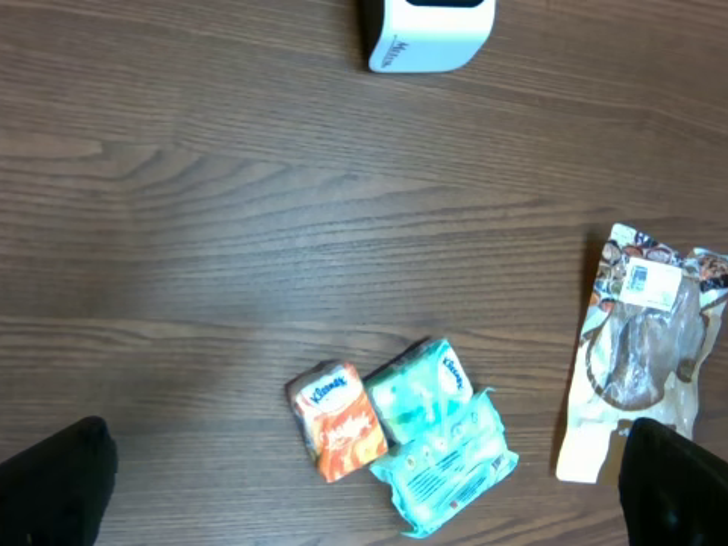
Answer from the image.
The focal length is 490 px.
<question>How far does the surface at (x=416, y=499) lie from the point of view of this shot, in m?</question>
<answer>roughly 0.362 metres</answer>
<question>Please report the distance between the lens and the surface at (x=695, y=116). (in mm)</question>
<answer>roughly 522 millimetres</answer>
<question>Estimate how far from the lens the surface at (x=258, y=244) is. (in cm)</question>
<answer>roughly 37.0 centimetres</answer>
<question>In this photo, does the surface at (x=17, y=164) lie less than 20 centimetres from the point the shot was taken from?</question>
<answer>no</answer>
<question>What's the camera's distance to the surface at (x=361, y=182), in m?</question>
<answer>roughly 0.399 metres</answer>
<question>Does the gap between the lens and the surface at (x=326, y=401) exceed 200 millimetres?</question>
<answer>yes</answer>
